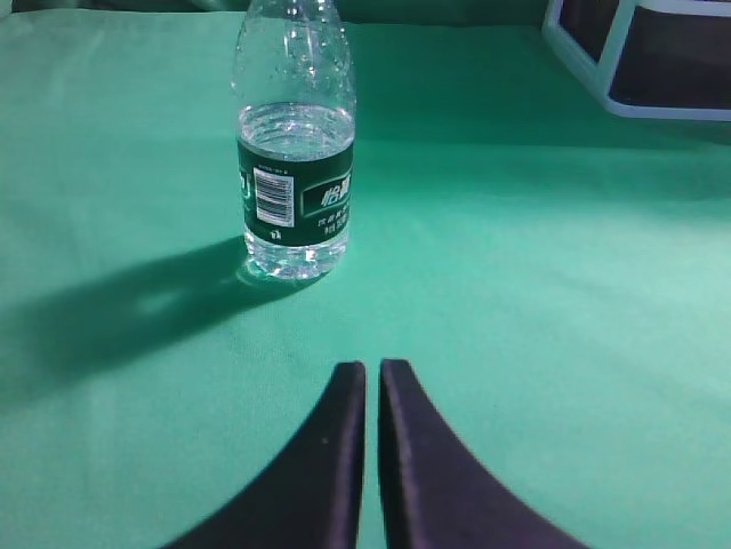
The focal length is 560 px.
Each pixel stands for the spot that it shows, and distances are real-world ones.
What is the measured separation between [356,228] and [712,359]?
0.706ft

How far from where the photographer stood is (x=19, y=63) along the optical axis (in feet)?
1.747

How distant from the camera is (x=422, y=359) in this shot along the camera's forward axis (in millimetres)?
291

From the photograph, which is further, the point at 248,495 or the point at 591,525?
the point at 591,525

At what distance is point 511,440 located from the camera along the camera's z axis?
259mm

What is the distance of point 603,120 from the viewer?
51.1cm

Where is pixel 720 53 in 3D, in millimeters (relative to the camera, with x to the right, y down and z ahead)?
(308, -176, 492)

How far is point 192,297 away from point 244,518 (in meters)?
0.263

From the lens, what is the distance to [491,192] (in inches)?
16.19

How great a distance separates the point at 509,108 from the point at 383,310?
0.292 metres

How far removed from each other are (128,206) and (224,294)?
0.110 m

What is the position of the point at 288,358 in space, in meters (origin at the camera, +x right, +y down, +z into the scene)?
(-0.039, 0.052, 0.286)

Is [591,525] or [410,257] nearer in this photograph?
[591,525]

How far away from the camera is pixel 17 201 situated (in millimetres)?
372

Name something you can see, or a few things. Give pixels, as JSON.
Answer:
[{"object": "clear water bottle", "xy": [294, 160]}]

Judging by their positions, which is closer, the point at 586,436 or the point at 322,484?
the point at 322,484

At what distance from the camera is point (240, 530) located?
6.3 cm

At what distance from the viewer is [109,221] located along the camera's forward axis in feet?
1.189
